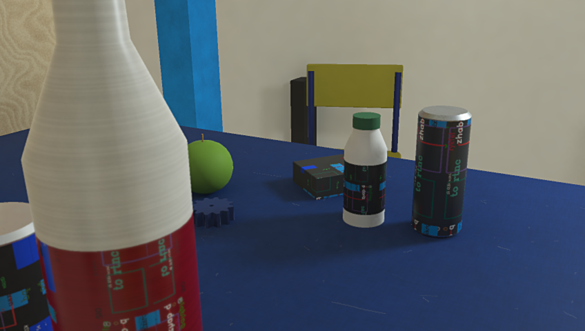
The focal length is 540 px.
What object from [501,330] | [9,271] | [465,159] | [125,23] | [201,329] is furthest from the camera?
[465,159]

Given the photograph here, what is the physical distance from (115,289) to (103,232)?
1.12 inches

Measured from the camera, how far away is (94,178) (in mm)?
226

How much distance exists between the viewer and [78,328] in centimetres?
25.1

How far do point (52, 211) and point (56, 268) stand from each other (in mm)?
29

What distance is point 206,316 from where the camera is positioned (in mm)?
444

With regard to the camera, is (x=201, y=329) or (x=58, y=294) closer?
(x=58, y=294)

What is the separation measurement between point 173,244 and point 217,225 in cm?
35.0

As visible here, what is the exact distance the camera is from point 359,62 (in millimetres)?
2873

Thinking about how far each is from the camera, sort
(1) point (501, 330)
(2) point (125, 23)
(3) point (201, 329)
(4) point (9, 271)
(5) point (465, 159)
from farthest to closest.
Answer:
(5) point (465, 159)
(1) point (501, 330)
(4) point (9, 271)
(3) point (201, 329)
(2) point (125, 23)

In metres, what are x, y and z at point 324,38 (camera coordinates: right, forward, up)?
(0.171, 2.865, 0.679)

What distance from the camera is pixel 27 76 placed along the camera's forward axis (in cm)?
101.4

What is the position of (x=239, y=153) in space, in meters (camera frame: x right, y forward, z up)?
(-0.085, 0.864, 0.019)

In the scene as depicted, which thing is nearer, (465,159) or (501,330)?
(501,330)

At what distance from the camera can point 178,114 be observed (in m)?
1.767

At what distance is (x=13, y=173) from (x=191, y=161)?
310 mm

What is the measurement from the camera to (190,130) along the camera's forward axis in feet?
3.285

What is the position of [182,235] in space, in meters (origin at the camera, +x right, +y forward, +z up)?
(-0.053, 0.261, -0.034)

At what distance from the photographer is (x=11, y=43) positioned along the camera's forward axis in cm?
97.7

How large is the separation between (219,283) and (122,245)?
0.870 ft

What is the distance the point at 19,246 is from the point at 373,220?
0.375 meters

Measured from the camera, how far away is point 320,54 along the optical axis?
2.896 meters

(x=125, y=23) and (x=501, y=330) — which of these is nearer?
(x=125, y=23)
